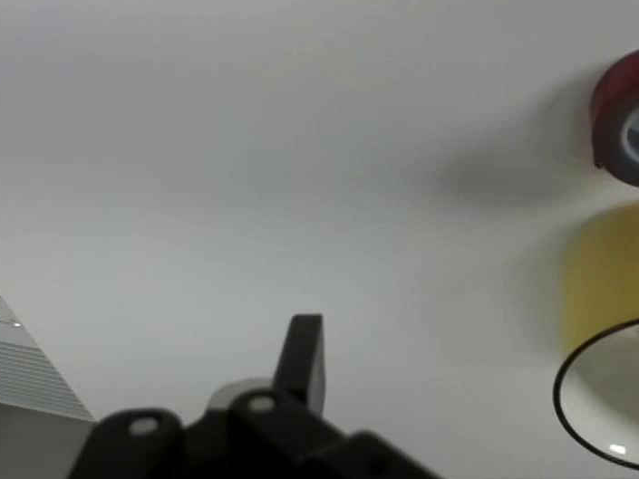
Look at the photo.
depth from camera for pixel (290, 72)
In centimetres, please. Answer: 30.4 centimetres.
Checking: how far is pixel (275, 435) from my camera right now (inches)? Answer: 4.2 inches.
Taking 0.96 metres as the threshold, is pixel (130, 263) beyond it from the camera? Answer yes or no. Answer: No.
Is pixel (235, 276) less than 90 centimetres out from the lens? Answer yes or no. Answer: Yes.
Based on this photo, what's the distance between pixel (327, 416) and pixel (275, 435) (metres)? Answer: 0.361 metres.
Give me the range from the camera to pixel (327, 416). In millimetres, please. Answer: 456 millimetres.
